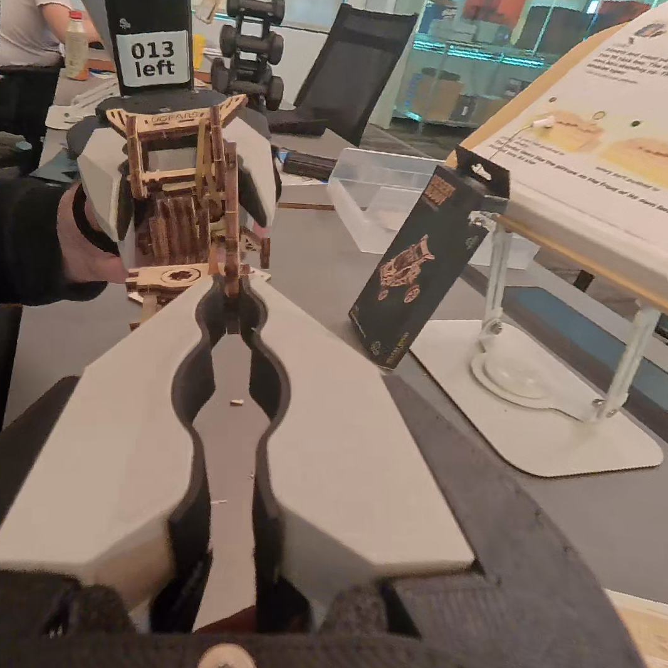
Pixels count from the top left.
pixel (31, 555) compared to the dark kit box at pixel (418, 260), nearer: pixel (31, 555)
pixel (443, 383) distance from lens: 52.1 centimetres
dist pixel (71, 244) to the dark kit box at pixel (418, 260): 31.1 centimetres
